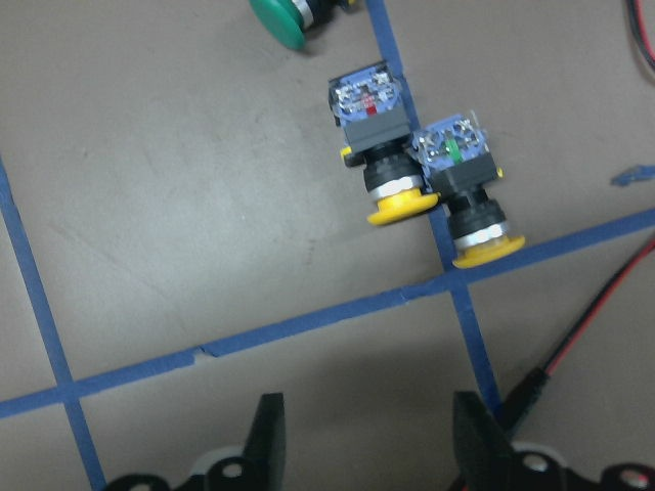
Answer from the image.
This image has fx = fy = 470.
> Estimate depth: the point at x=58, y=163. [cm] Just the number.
27.8
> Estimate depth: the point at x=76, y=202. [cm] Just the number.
27.9
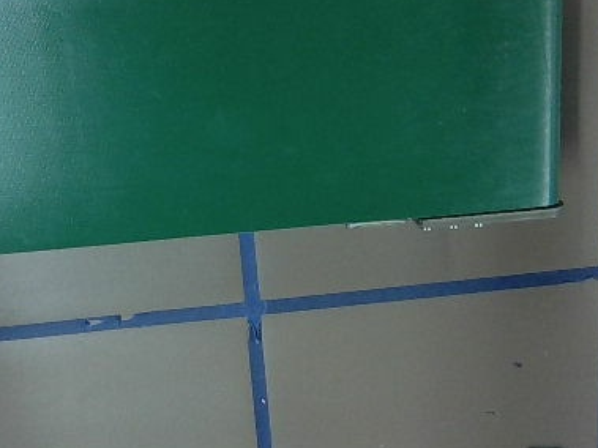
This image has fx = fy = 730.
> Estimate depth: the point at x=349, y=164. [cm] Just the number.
39.3
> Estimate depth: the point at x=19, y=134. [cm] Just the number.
37.2
